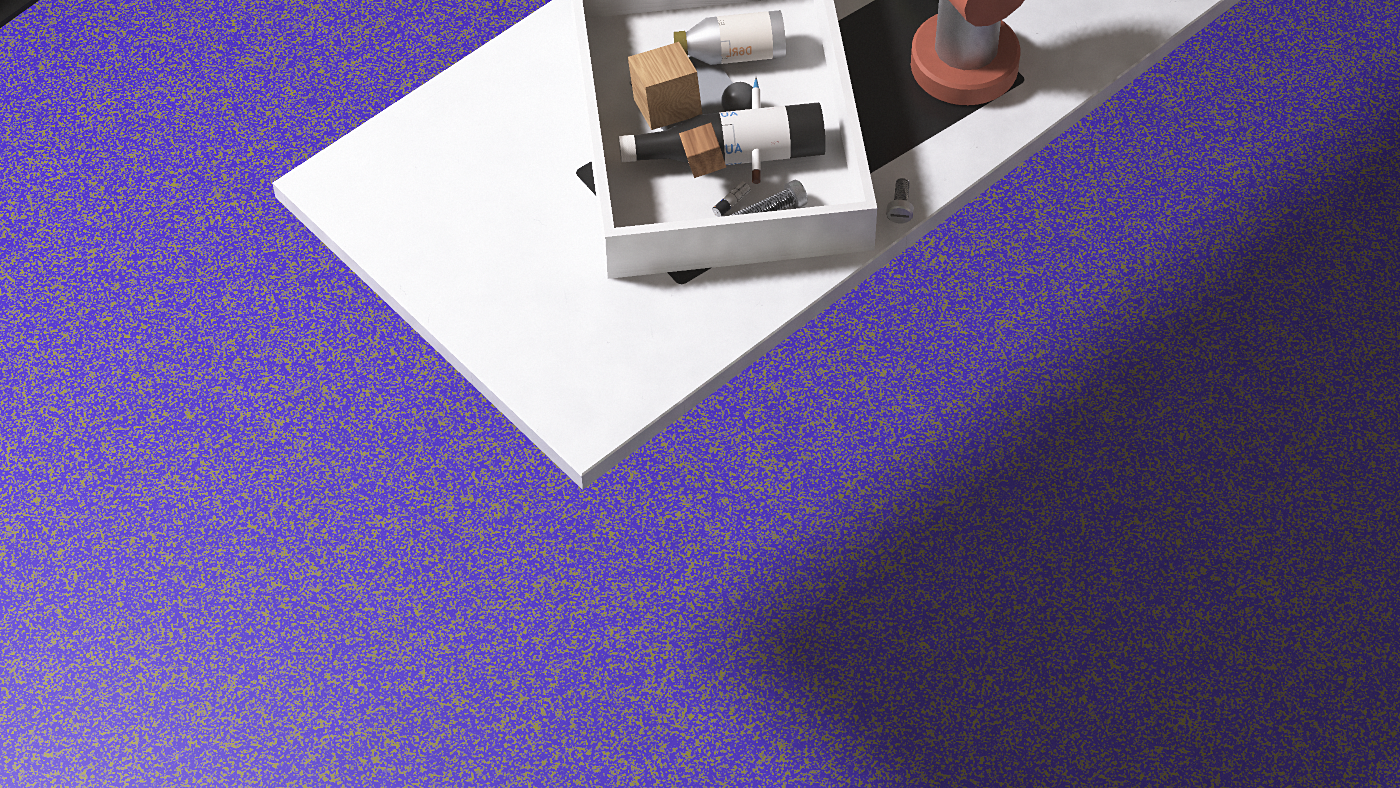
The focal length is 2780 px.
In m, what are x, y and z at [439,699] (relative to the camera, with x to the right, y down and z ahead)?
(-0.351, 0.412, 3.752)

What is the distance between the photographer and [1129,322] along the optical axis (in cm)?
410.3

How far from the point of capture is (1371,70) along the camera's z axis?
14.373ft

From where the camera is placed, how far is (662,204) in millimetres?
3148

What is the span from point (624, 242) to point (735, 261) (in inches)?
5.29

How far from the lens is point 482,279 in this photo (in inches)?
121.77

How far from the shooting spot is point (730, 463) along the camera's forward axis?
3966mm

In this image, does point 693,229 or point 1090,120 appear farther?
point 1090,120

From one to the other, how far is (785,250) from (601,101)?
313 mm

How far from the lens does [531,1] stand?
4483mm

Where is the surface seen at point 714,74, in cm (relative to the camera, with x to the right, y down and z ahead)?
(1.7, -37.4, 325.6)

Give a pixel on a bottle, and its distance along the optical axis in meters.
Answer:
(735, 38), 3.223 meters

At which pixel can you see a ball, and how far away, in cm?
(737, 97), 318.3 cm

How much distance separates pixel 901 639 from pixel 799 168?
0.874 meters

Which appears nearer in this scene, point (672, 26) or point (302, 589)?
point (672, 26)

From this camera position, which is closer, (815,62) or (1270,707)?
(815,62)

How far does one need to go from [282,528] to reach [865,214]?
3.977 ft

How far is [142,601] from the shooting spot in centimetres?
384.5

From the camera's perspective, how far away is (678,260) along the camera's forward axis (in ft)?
10.108
